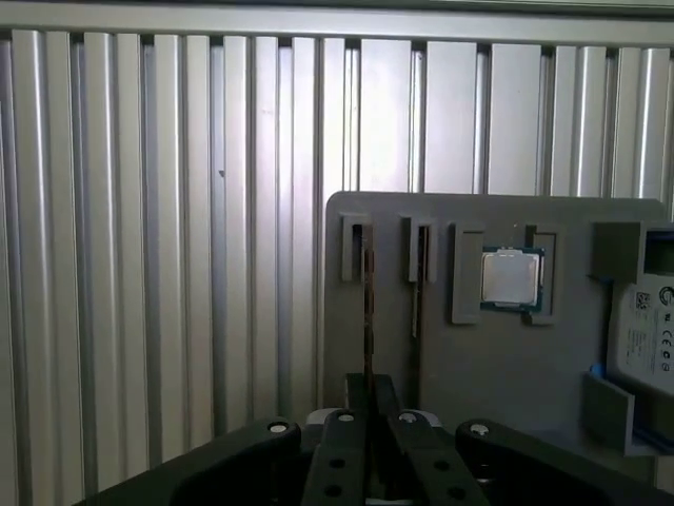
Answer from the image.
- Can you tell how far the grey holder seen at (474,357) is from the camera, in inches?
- About 9.8 inches.
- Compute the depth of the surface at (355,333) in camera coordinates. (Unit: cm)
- About 24.5 centimetres.
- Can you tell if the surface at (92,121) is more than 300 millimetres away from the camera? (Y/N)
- N.
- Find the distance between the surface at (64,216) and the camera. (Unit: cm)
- About 24.3 centimetres.
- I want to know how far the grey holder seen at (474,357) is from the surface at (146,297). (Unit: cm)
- About 20.0 centimetres.
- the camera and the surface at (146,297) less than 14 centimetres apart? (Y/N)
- N.
